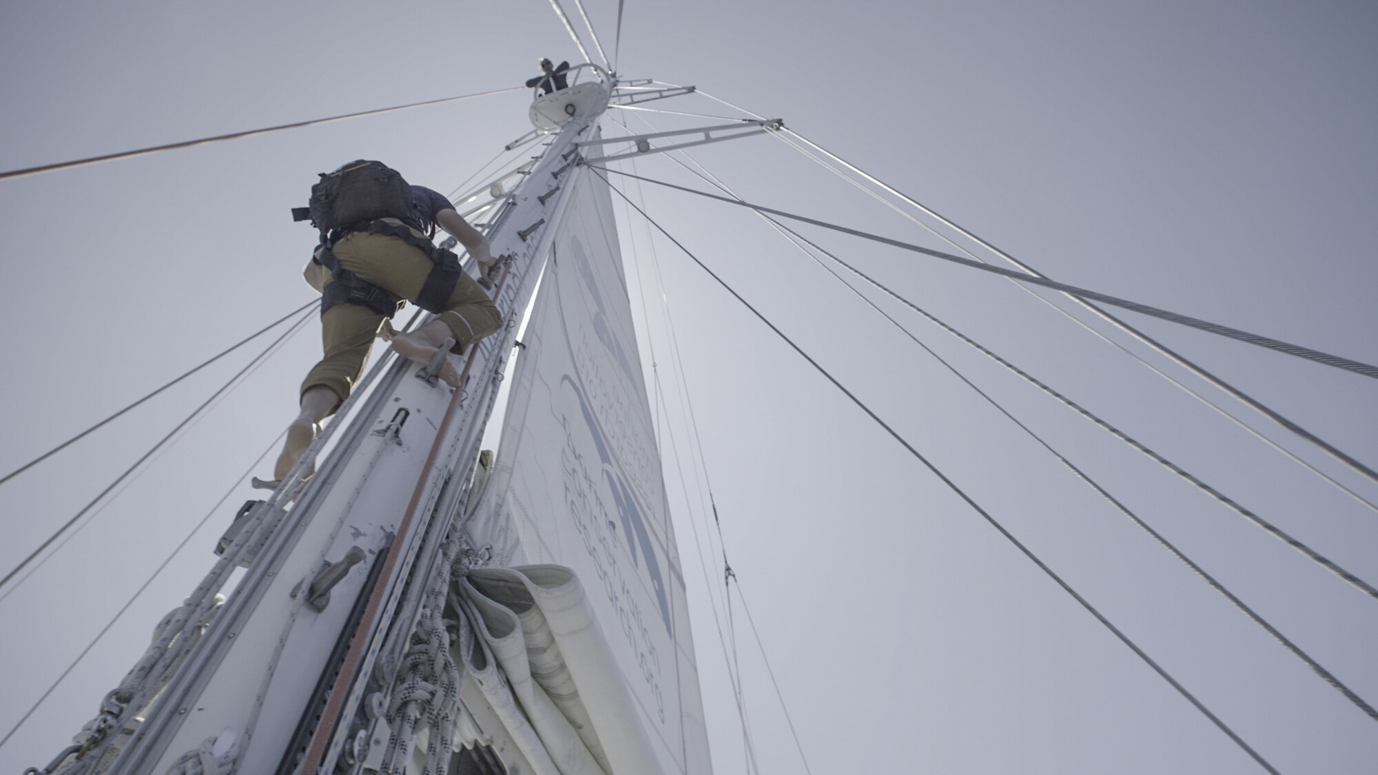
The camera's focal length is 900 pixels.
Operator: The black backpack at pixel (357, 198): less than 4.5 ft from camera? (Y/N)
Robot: N
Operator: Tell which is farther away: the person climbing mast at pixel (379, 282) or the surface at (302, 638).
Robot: the person climbing mast at pixel (379, 282)
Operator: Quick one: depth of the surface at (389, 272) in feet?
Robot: 9.2 ft
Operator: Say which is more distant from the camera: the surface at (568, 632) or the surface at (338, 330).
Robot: the surface at (338, 330)
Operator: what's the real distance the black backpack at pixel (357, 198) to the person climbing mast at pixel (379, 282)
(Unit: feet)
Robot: 0.9 ft
